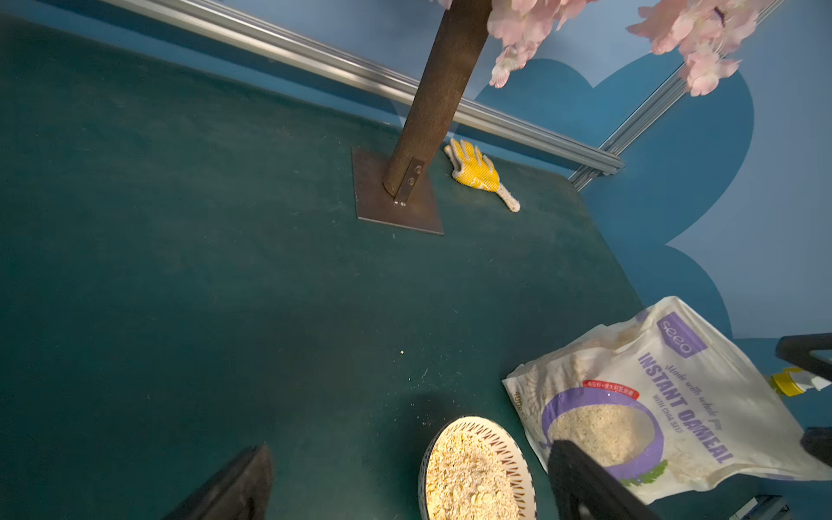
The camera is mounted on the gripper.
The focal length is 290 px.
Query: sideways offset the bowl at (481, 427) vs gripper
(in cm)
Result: right: 6.8 centimetres
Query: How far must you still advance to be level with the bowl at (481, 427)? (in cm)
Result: 12.9 centimetres
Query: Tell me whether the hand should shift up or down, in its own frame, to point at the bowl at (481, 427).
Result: down
